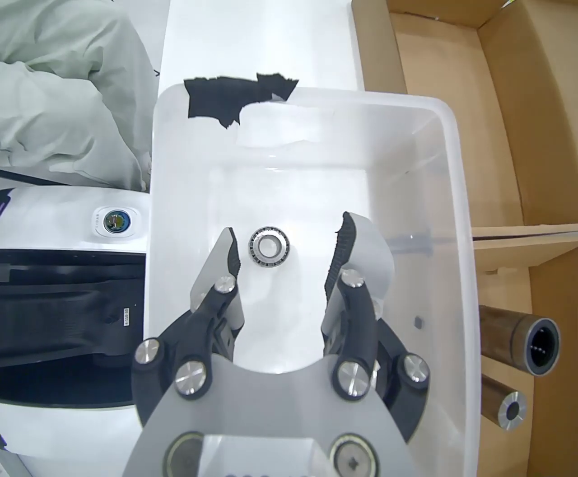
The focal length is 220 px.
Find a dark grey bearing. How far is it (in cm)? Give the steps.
Position in the image: (269, 245)
Edge pixels: (269, 226), (269, 267)
Size in pixels = 267 - 226 = 41 px
True size ≈ 3.8 cm
Distance = focal length · true size / size in pixels = 220 · 3.8 / 41 = 20.4 cm
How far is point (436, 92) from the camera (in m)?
0.250
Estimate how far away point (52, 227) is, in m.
0.404
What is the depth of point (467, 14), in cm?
25.2
